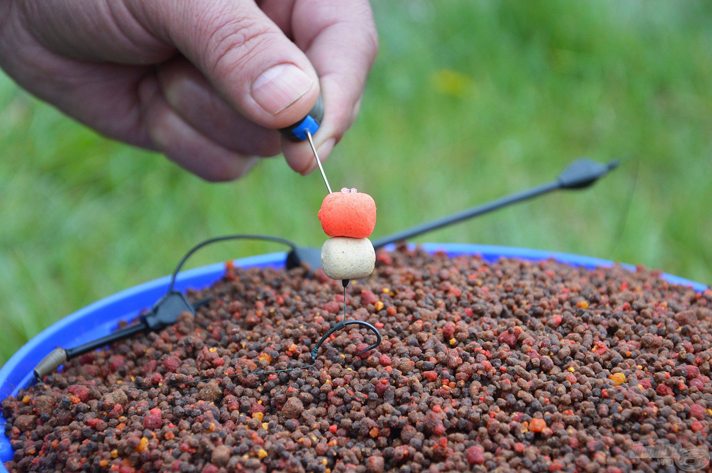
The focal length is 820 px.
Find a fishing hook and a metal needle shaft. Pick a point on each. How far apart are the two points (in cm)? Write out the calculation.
Fishing hook: pixel (342, 326), depth ≈ 22.6 cm
Metal needle shaft: pixel (318, 162), depth ≈ 24.3 cm
Difference in the image plane ≈ 4.8 cm
Depth difference = 24.3 − 22.6 = 1.7 cm
Straight-line distance = √(difference in the image plane² + depth difference²) = √(4.8² + 1.7²) = 5.1 cm
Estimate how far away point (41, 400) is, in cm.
23.1
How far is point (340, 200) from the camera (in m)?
0.216
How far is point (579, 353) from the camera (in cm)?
22.8
